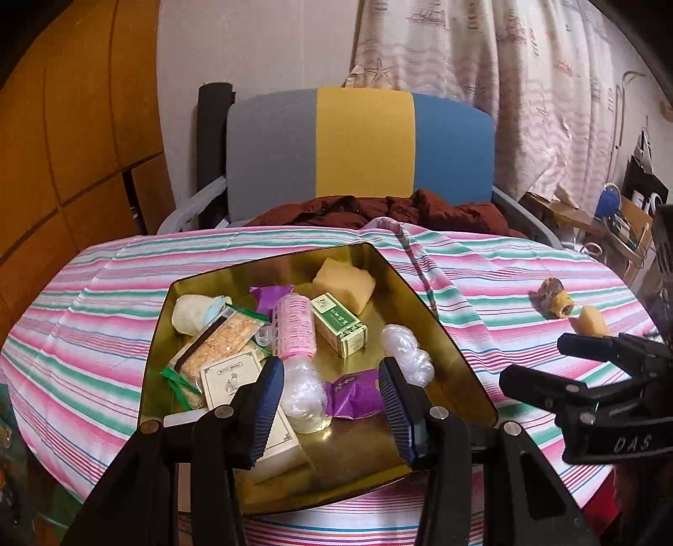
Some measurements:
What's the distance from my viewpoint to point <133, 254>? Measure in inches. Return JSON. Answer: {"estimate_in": 18.4}
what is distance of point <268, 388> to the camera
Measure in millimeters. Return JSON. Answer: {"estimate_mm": 95}
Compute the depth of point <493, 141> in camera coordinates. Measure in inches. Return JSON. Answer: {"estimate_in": 31.7}
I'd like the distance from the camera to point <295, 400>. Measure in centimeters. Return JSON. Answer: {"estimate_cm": 18.5}
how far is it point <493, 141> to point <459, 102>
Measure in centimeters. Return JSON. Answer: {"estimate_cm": 22.1}
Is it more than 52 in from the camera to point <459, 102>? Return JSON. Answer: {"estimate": false}
